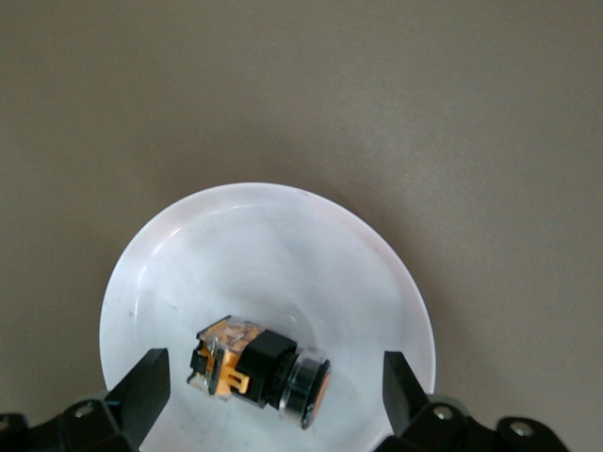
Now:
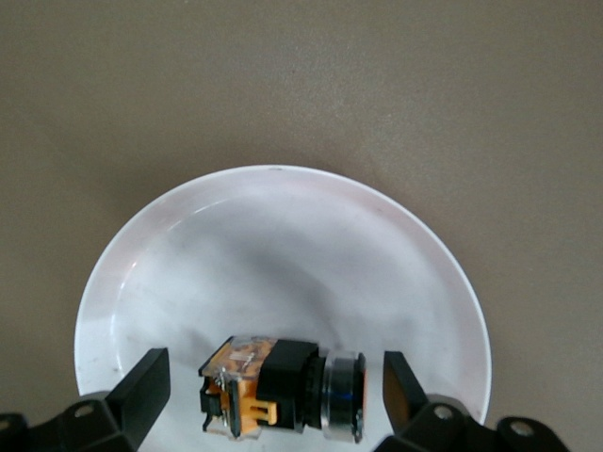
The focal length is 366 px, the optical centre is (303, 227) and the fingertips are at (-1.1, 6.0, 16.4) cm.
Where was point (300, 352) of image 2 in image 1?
[280, 344]
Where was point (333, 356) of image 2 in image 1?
[304, 355]
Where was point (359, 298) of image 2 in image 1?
[341, 314]
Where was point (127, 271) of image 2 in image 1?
[166, 237]
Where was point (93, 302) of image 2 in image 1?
[133, 253]
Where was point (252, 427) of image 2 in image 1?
[225, 391]
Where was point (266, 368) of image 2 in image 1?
[249, 348]
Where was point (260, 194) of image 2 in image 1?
[286, 208]
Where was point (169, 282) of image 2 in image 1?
[193, 256]
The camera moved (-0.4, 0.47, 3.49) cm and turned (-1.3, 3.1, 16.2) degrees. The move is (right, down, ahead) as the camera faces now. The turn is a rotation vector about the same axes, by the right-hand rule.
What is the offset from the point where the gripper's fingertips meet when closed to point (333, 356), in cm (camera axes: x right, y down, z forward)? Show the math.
Same point in image 1: (304, 355)
Lens distortion: small, but the parallax is too slight for a reliable depth
Depth by eye ≈ 16.1 cm
Right of the camera = (x − centre x) × depth / focal length = (333 − 303) × 16.1 / 366 = 1.3 cm
Down from the camera = (y − centre y) × depth / focal length = (356 − 227) × 16.1 / 366 = 5.7 cm
Offset = (right, down, depth) − fingertips = (1.3, 5.7, 16.1) − (-1.1, 6.0, 16.4) = (2.4, -0.3, -0.3) cm
If I closed now, would that point be between the fingertips? maybe
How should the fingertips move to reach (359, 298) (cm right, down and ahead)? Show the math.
Same point in image 1: (341, 314)
Lens distortion: small
Corrected for the turn = (341, 314) rotated by (1.3, -3.1, -16.2) degrees = (343, 294)
Disparity in x = 343 − 359 = -16 px
Pixels from centre = 343 − 303 = 40 px
Depth = (focal length × move right − pixels from centre × move ahead) / disparity = (366 × (-0.4) − 40 × 3.49) / (-16) = (-146.4 − 139.6) / (-16) = -286 / (-16) = 17.9 cm
Right of the camera = (x − centre x) × depth / focal length = (359 − 303) × 17.9 / 366 = 2.7 cm
Down from the camera = (y − centre y) × depth / focal length = (298 − 227) × 17.9 / 366 = 3.5 cm
Offset = (right, down, depth) − fingertips = (2.7, 3.5, 17.9) − (-1.1, 6.0, 16.4) = (3.8, -2.5, 1.5) cm
If I closed now, would that point be between the fingertips? no
